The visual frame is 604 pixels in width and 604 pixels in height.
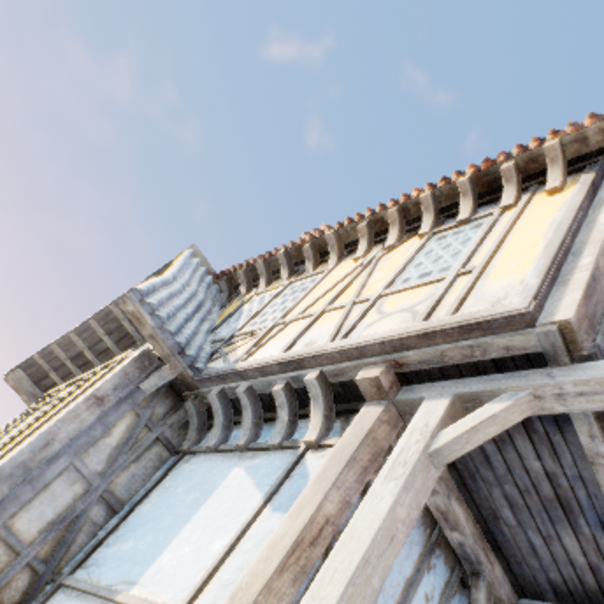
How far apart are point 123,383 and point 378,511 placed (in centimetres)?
394

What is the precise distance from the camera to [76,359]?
9909 mm

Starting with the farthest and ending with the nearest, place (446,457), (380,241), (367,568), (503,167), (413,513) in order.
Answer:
(380,241) > (503,167) > (446,457) > (413,513) > (367,568)

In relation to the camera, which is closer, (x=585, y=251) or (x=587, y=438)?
(x=587, y=438)

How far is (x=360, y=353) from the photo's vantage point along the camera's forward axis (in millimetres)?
4833

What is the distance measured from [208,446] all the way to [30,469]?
1737mm

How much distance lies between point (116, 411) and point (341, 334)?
2742mm

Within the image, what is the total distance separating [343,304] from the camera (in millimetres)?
6050

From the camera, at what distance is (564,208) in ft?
16.7

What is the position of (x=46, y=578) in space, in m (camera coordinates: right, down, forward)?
(-2.45, 2.66, 5.21)

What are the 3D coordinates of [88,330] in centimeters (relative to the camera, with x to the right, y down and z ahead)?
(-370, 54, 989)

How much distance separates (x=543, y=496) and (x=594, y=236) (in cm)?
218

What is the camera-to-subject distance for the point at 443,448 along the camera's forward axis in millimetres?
3752

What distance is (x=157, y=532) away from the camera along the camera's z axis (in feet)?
16.5

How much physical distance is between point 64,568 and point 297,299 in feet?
13.0

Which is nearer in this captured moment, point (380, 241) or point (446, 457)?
point (446, 457)

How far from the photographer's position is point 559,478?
4.32 m

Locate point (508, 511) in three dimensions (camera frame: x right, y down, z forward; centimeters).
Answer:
(186, 190, 483)

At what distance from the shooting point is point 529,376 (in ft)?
12.7

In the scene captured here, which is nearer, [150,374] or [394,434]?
[394,434]

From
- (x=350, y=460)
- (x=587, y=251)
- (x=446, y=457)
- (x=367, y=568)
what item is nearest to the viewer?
(x=367, y=568)

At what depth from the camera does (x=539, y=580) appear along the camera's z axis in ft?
16.7

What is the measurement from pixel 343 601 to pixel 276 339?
3.62 metres
